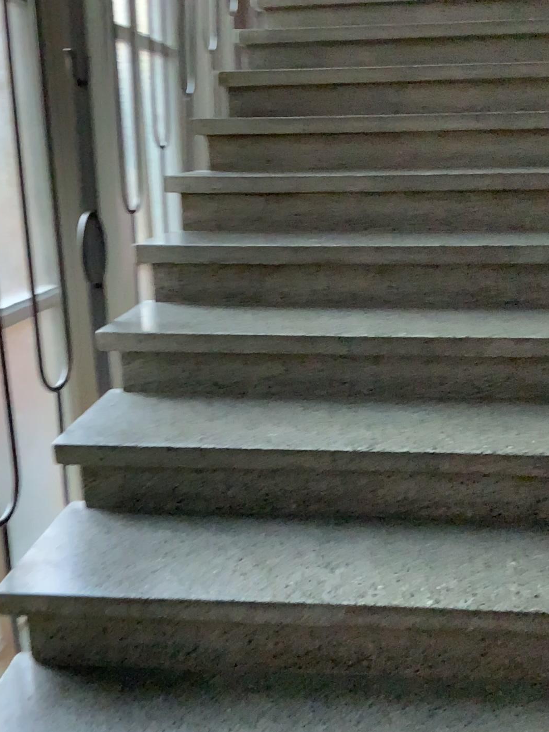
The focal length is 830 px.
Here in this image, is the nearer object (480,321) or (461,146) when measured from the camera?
(480,321)

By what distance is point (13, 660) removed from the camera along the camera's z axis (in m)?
1.49

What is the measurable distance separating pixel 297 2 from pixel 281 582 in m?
2.88

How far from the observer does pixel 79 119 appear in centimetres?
245

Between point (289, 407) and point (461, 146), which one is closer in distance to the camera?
point (289, 407)

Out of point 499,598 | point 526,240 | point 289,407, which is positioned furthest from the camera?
point 526,240

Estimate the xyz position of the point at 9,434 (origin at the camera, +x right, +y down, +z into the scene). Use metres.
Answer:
(-0.53, 0.14, 1.67)

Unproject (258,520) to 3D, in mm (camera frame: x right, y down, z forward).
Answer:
(-32, 313, 1665)

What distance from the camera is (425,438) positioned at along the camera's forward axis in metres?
1.69

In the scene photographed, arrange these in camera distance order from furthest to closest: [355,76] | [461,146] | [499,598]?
[355,76] > [461,146] > [499,598]

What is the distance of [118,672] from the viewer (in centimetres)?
144

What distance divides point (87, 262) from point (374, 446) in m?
1.18

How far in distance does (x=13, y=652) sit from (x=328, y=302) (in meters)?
1.11

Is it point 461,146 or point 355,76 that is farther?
point 355,76

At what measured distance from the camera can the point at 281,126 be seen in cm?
281

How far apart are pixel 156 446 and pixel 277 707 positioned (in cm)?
57

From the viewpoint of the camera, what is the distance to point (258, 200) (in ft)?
7.95

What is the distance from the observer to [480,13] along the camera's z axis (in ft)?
10.6

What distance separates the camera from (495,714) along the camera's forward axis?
1312mm

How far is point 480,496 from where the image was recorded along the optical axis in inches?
63.4

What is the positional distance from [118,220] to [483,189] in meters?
1.04

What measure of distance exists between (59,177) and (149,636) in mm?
1651

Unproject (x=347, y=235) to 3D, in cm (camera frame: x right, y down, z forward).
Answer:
(20, -35, 223)
